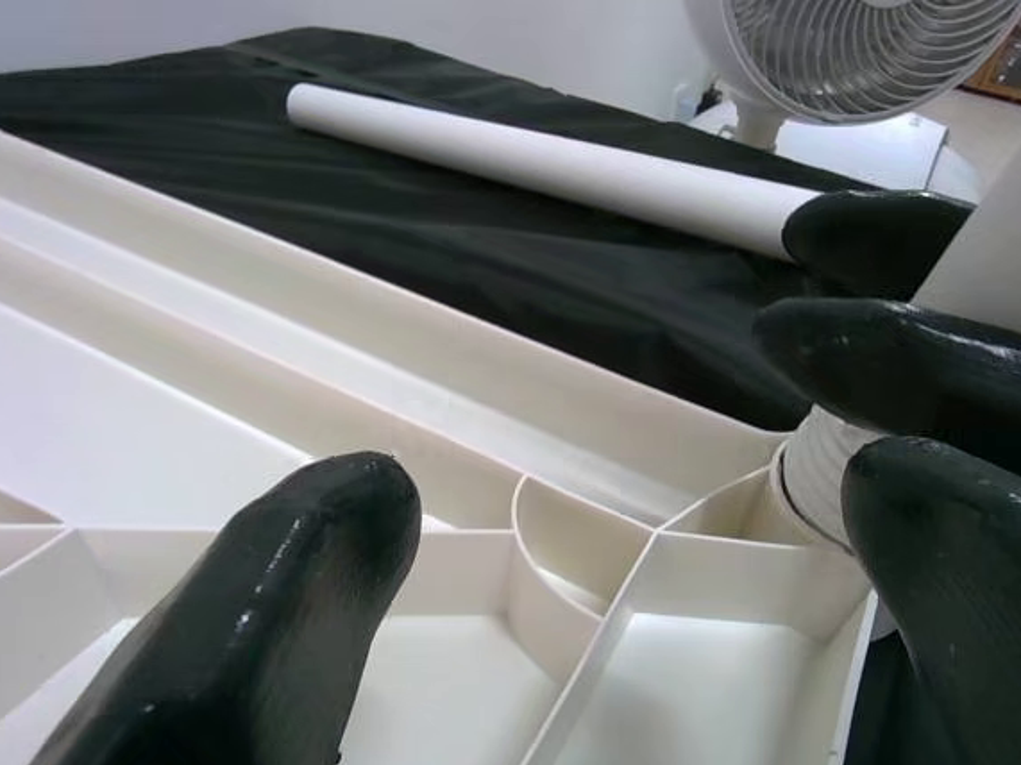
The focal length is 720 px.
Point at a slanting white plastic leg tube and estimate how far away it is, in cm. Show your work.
Location: (725, 206)
Endpoints: (542, 192), (554, 136)
Apparent span = sqrt((554 - 542)**2 + (192 - 136)**2) = 57 px
Actual span ~ 3.1 cm
Depth = focal length * actual span / apparent span = 720 * 3.1 / 57 = 39.2 cm
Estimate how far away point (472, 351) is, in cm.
23.8
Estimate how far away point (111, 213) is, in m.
0.28
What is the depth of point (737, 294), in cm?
34.0
